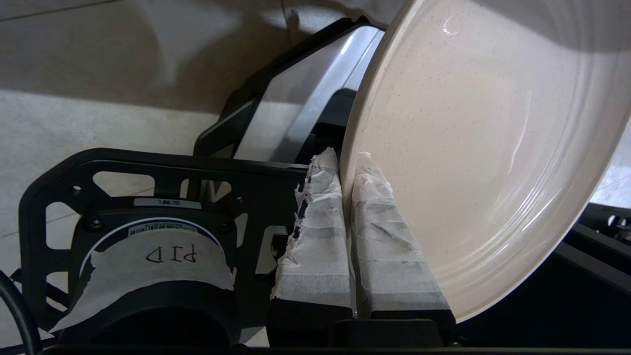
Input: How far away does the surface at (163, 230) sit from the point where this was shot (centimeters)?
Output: 19.0 cm
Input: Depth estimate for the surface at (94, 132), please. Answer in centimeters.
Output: 58.5 cm
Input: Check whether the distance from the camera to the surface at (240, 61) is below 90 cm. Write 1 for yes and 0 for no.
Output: 1
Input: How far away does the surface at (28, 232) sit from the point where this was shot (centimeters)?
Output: 18.9 cm
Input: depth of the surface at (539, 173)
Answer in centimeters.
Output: 21.4 cm
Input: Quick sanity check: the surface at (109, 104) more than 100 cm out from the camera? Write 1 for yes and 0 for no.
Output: 0
